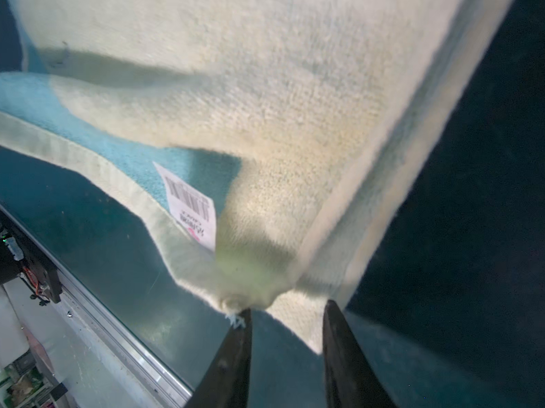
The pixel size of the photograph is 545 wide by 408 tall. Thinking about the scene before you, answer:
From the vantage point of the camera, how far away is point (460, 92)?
0.058 metres

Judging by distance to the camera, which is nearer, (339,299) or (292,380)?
(339,299)

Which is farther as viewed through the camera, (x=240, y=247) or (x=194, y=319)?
(x=194, y=319)

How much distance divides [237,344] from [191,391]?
0.654 feet

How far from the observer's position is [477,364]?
3.25 inches

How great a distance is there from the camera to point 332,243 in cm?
9.4

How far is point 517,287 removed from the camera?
0.225ft

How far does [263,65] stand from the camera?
0.221ft

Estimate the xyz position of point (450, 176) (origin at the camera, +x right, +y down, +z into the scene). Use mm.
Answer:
(53, -8, 67)

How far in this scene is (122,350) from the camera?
283 mm

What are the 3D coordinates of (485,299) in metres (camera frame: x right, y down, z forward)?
(0.068, 0.028, 0.074)

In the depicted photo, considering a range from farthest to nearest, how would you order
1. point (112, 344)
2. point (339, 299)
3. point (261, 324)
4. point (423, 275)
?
1. point (112, 344)
2. point (261, 324)
3. point (339, 299)
4. point (423, 275)

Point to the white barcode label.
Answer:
(192,208)

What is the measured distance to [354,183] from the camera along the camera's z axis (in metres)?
0.080

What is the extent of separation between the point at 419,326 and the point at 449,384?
0.082 ft

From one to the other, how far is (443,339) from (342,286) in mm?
38

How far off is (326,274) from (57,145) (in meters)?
0.165

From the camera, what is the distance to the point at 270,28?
64 mm
